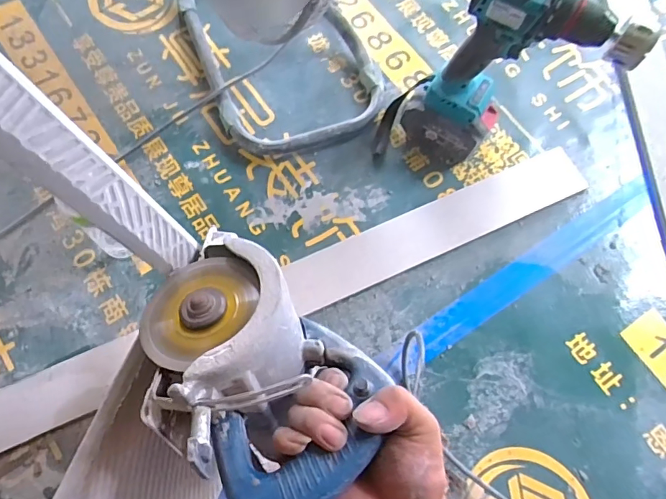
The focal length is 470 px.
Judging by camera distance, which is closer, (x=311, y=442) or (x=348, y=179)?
(x=311, y=442)

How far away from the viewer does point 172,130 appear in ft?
2.329

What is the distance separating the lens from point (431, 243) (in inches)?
26.95

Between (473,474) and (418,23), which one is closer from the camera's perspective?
(473,474)

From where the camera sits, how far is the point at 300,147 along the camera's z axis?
2.315 ft

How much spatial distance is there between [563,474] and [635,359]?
19.1cm

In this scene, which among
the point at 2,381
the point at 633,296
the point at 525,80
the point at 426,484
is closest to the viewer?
the point at 426,484

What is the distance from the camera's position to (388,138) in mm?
731

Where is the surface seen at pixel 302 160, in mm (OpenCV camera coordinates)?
(-50, -134, 716)

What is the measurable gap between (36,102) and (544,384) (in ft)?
2.119

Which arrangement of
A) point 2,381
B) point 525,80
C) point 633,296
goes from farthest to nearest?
point 525,80
point 633,296
point 2,381

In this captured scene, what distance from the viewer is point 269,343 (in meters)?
0.299

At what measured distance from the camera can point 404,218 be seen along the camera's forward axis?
0.687 m

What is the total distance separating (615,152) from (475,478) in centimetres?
53.3

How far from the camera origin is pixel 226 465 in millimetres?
299

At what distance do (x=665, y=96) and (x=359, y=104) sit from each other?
472mm

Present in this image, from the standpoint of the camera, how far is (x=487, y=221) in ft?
2.342

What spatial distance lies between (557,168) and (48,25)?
844 mm

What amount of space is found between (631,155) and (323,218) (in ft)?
1.569

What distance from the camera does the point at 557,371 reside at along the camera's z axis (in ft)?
2.133

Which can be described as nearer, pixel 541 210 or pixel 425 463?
pixel 425 463

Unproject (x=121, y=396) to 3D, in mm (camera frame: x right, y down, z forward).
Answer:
(-162, 113, 335)

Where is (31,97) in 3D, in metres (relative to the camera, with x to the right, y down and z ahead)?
(-0.156, -0.079, 0.229)
